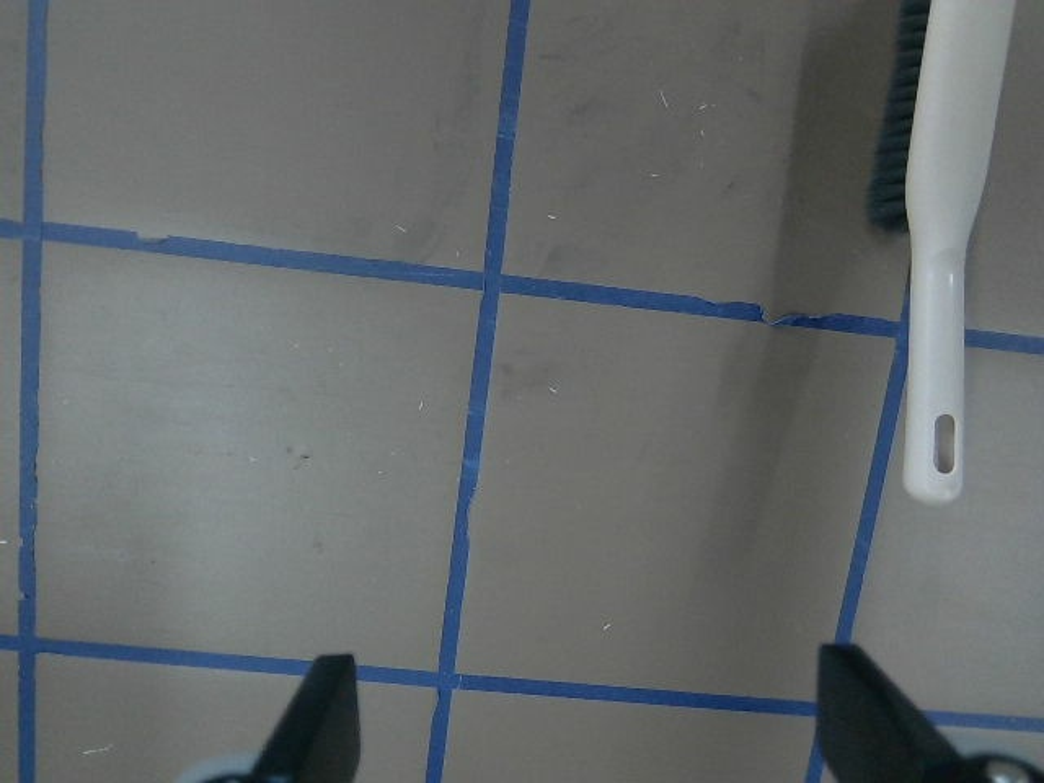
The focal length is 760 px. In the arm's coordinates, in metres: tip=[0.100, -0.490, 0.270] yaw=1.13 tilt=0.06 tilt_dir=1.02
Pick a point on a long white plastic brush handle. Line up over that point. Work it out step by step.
Long white plastic brush handle: at (969, 31)
Spot straight below the gripper: (524, 443)
Gap right in the picture ≈ 0.209 m
Gap up in the picture ≈ 0.198 m
Picture right, in the arm's axes = (cos(yaw), sin(yaw)) = (cos(1.13), sin(1.13)) = (0.427, 0.904)
Picture up, in the arm's axes = (-sin(yaw), cos(yaw)) = (-0.904, 0.427)
Move = gap right × picture right + gap up × picture up = 0.209 × (0.427, 0.904) + 0.198 × (-0.904, 0.427) = (-0.090, 0.273) m
New position = tip + move = (0.100, -0.490) + (-0.090, 0.273) = (0.010, -0.217) m
Distance to move = √((-0.090)² + 0.273²) = 0.287 m
Already lined up (within 0.02 m)? 0.287 ≥ 0.02, so no
